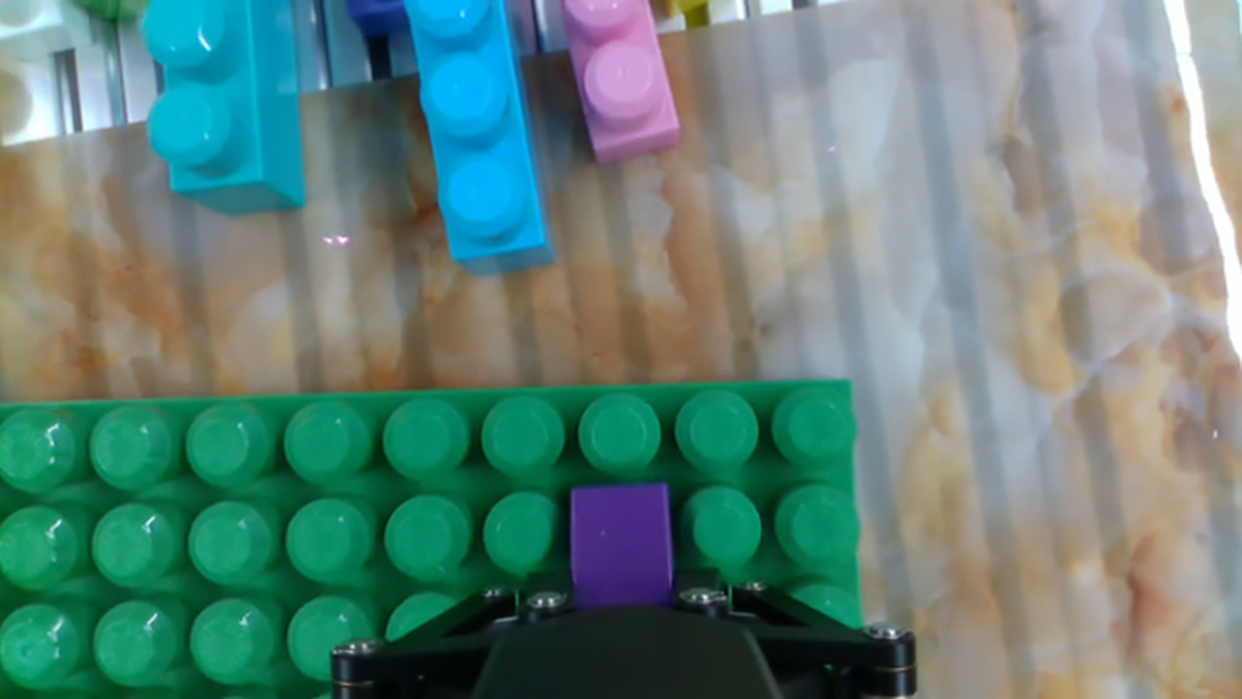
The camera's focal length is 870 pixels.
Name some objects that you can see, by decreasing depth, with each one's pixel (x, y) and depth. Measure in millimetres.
pink toy block: [616, 55]; 290 mm
blue toy block: [226, 123]; 276 mm
blue toy block: [472, 98]; 272 mm
green building block baseplate: [196, 546]; 228 mm

